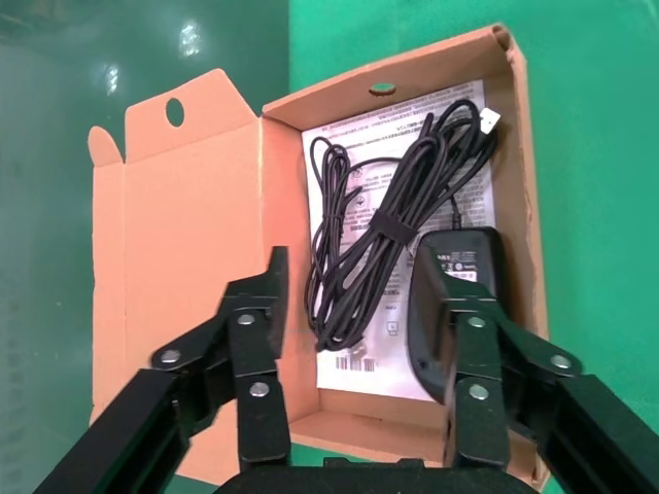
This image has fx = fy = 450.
[request] depth from camera for the white leaflet located at (365,355)
a. 12.4 inches
b. 25.8 inches
[reply] a.
[request] Find the real distance, not the image one, between the point at (555,260) and the point at (35,143).
a. 12.0 inches
b. 25.6 inches
c. 17.5 inches
d. 37.3 inches
[reply] b.
[request] Need to know the nearer one: the box located at (528,206) or the point at (407,145).
a. the box located at (528,206)
b. the point at (407,145)
[reply] a.
[request] The point at (35,143) vs the point at (555,260), which is nearer the lens?
a. the point at (555,260)
b. the point at (35,143)
[reply] a.
[request] How do the point at (168,238) and the point at (555,125) compare, which is closer to the camera?
a. the point at (168,238)
b. the point at (555,125)
[reply] b.
